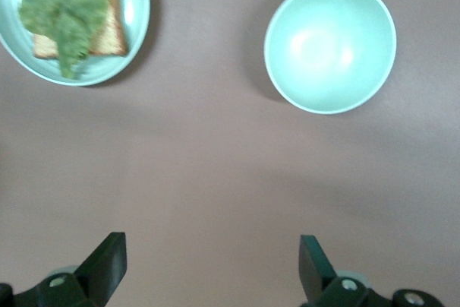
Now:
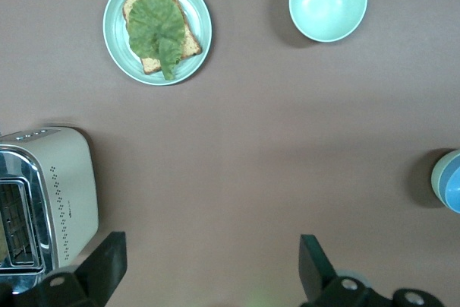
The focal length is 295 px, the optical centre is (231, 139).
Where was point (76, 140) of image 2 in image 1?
out of view
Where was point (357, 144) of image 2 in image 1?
hidden
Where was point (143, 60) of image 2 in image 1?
[35, 36]
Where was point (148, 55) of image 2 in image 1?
[43, 32]
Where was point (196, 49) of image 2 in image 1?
[117, 49]
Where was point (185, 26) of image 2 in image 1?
[109, 8]
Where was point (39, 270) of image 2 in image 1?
out of view
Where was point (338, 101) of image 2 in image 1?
[299, 190]
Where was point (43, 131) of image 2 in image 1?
out of view
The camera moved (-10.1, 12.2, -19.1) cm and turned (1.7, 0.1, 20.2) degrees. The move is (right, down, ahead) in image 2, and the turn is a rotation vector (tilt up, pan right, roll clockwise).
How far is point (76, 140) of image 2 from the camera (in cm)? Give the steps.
In image 1: out of view, so can't triangulate
Depth ≈ 55.5 cm
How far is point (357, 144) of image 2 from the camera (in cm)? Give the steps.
In image 1: hidden, so can't triangulate
Depth ≈ 61.2 cm
